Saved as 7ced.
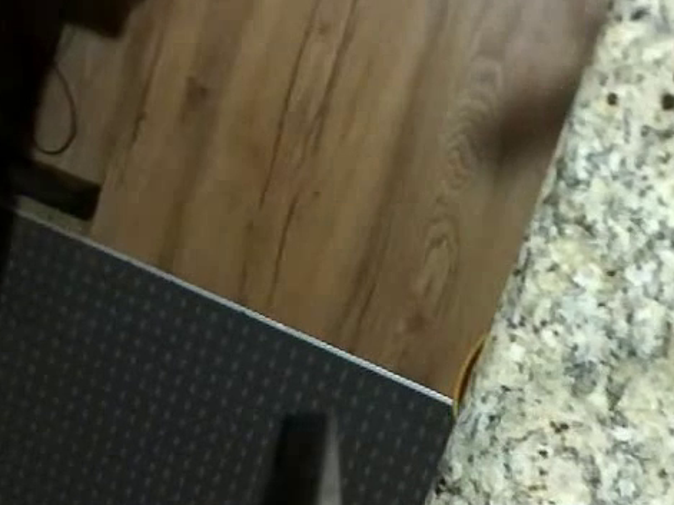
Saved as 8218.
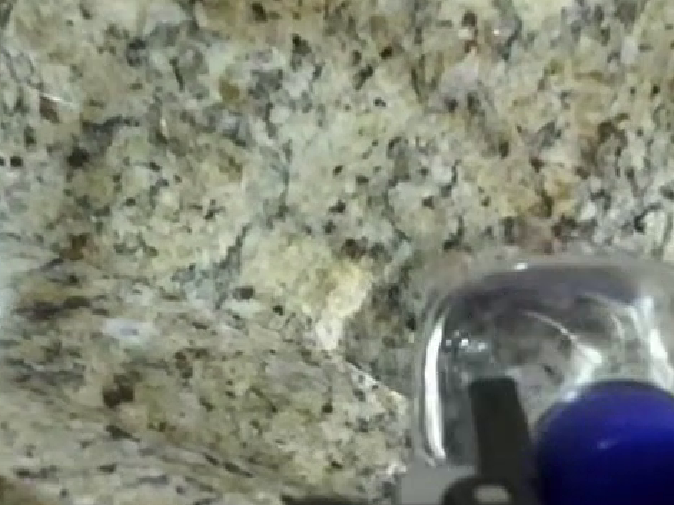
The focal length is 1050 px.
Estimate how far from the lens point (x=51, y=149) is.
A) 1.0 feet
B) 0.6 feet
A
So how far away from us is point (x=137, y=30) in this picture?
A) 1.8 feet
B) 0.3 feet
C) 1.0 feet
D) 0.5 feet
C
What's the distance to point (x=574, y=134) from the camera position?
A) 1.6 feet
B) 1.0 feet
B
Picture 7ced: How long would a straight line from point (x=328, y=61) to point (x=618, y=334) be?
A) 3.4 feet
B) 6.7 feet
A
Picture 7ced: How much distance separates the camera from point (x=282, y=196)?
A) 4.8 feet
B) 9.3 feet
A
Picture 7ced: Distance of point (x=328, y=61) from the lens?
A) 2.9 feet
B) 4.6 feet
B
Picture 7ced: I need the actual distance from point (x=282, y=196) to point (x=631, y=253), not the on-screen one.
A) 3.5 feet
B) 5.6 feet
A
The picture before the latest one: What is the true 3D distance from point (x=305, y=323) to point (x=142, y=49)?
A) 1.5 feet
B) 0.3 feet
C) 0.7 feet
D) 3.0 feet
A
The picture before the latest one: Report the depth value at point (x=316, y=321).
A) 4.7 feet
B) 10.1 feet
A
